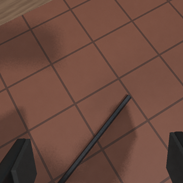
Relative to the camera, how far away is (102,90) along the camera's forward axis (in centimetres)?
15.4

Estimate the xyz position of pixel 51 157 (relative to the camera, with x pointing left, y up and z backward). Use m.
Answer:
(0.026, -0.042, -0.141)

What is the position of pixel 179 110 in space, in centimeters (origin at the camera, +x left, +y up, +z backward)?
(-5.9, -1.3, -14.6)

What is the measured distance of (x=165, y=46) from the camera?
16.2 centimetres

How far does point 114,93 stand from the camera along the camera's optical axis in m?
0.153

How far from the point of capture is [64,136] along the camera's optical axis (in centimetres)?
14.5

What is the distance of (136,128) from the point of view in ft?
0.471

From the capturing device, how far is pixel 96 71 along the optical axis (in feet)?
0.522

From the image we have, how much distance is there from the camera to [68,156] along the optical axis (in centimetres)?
14.0

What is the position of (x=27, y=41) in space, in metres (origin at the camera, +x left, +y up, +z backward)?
(0.049, 0.038, -0.171)

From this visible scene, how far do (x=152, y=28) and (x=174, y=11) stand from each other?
0.024m

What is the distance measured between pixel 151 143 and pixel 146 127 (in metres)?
0.011

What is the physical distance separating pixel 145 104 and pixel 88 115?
4.0cm

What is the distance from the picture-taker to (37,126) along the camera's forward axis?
14.8cm

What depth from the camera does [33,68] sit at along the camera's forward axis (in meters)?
0.163
